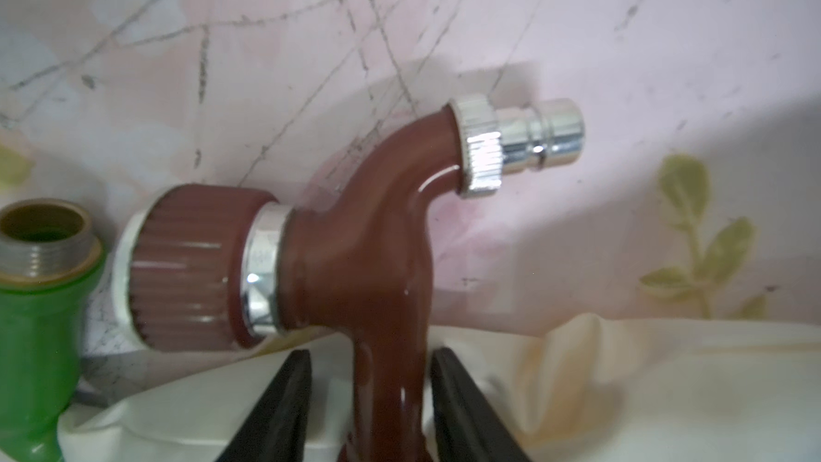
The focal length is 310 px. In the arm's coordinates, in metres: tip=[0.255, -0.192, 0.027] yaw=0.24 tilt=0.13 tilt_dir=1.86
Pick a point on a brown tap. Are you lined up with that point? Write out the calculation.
Brown tap: at (234, 267)
Where the gripper would land: (372, 366)
Gap right in the picture ~ -0.031 m
Gap up in the picture ~ 0.041 m
Picture right, in the arm's axes = (cos(yaw), sin(yaw)) = (cos(0.24), sin(0.24)) = (0.971, 0.238)
Picture up, in the arm's axes = (-sin(yaw), cos(yaw)) = (-0.238, 0.971)
Move = gap right * picture right + gap up * picture up = -0.031 * (0.971, 0.238) + 0.041 * (-0.238, 0.971) = (-0.040, 0.032) m
Target = tip + move = (0.255, -0.192) + (-0.040, 0.032) = (0.215, -0.160) m
Length of the move = sqrt((-0.040)**2 + 0.032**2) = 0.051 m
Lined up (within 0.02 m)? 0.051 >= 0.02, so no
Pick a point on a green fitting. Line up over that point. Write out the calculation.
Green fitting: at (5, 367)
Where the gripper would land: (372, 366)
Gap right in the picture ~ -0.110 m
Gap up in the picture ~ 0.002 m
Picture right, in the arm's axes = (cos(yaw), sin(yaw)) = (cos(0.24), sin(0.24)) = (0.971, 0.238)
Picture up, in the arm's axes = (-sin(yaw), cos(yaw)) = (-0.238, 0.971)
Move = gap right * picture right + gap up * picture up = -0.110 * (0.971, 0.238) + 0.002 * (-0.238, 0.971) = (-0.107, -0.024) m
Target = tip + move = (0.255, -0.192) + (-0.107, -0.024) = (0.148, -0.216) m
Length of the move = sqrt((-0.107)**2 + (-0.024)**2) = 0.110 m
Already lined up (within 0.02 m)? 0.110 >= 0.02, so no
